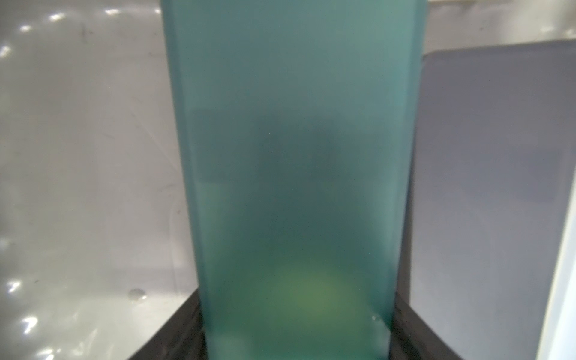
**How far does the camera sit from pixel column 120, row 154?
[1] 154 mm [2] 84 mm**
[2] 84 mm

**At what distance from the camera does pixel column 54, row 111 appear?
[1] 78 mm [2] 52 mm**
[1] 78 mm

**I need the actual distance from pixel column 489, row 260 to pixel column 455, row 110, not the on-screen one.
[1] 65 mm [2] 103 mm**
[1] 65 mm

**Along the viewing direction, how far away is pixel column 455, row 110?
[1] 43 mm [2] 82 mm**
[2] 82 mm

